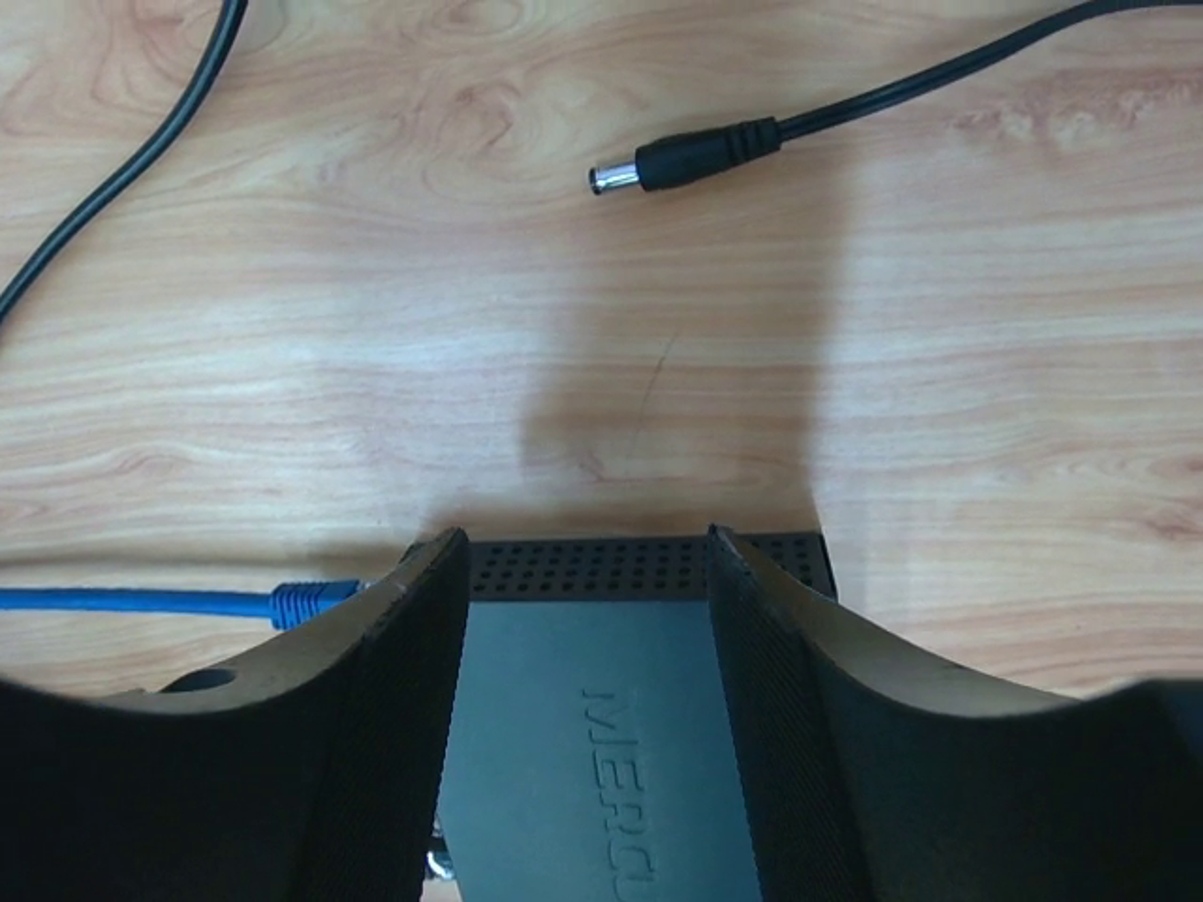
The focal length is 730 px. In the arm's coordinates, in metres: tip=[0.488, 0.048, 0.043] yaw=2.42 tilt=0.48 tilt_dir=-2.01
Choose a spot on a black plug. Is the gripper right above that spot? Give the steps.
Black plug: at (673, 160)
Going straight down, the gripper lands at: (602, 499)
Gap right in the picture ≈ 0.014 m
Gap up in the picture ≈ 0.074 m
Picture right, in the arm's axes = (cos(yaw), sin(yaw)) = (cos(2.42), sin(2.42)) = (-0.751, 0.661)
Picture up, in the arm's axes = (-sin(yaw), cos(yaw)) = (-0.661, -0.751)
Move = gap right × picture right + gap up × picture up = 0.014 × (-0.751, 0.661) + 0.074 × (-0.661, -0.751) = (-0.059, -0.046) m
New position = tip + move = (0.488, 0.048) + (-0.059, -0.046) = (0.429, 0.002) m
Length of the move = √((-0.059)² + (-0.046)²) = 0.075 m
Lined up (within 0.02 m)? 0.075 ≥ 0.02, so no
